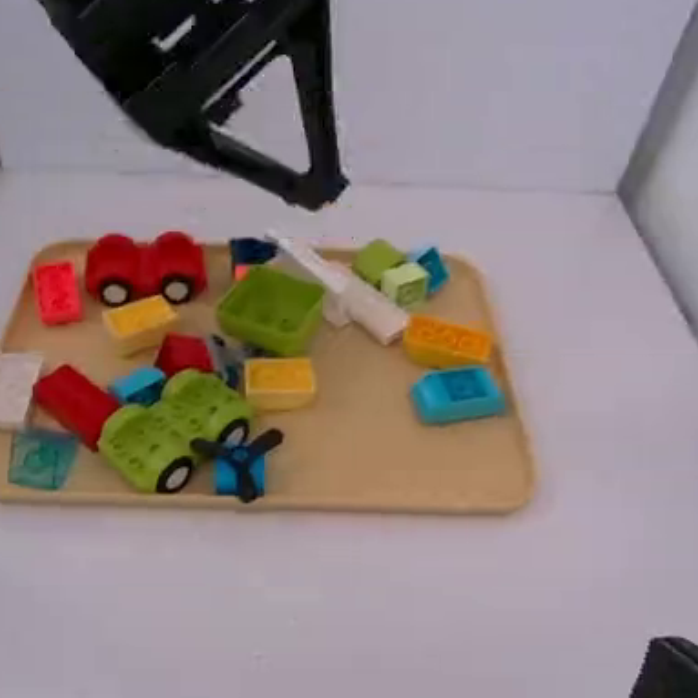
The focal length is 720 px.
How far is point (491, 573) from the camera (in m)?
0.440
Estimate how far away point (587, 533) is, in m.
0.465
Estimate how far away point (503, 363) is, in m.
0.548
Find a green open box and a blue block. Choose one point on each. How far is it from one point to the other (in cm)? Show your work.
Green open box: pixel (270, 310), depth ≈ 54.5 cm
Blue block: pixel (458, 394), depth ≈ 50.5 cm
Gap across the image ≈ 14.9 cm
Depth gap = 54.5 − 50.5 = 4.0 cm
Total distance = √(gap across the image² + depth gap²) = √(14.9² + 4.0²) = 15.4 cm
